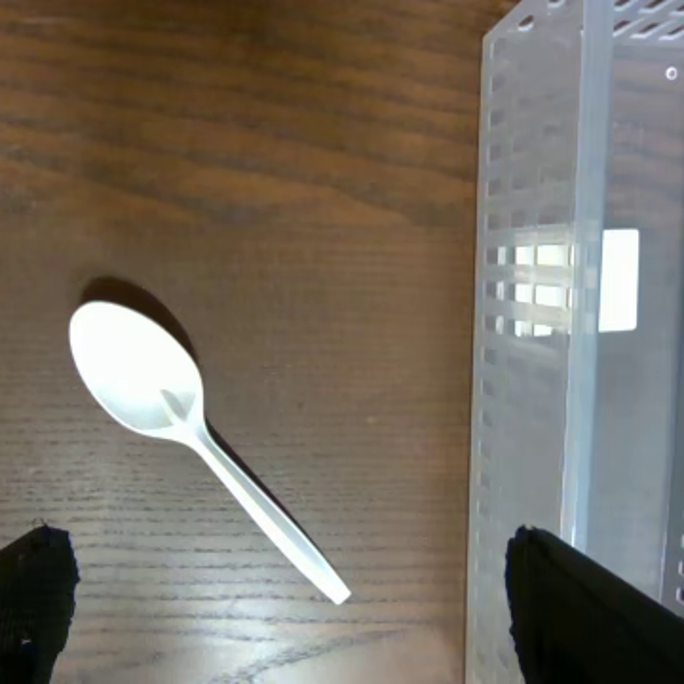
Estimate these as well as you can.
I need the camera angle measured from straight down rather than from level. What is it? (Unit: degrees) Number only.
17

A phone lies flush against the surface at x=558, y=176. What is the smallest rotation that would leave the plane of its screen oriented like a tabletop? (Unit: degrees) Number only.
83

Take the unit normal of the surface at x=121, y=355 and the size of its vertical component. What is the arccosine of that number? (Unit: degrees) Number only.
4

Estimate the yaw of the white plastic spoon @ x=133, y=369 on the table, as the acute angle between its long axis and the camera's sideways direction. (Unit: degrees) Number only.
48

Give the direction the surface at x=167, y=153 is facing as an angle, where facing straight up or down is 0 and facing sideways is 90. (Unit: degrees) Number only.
0

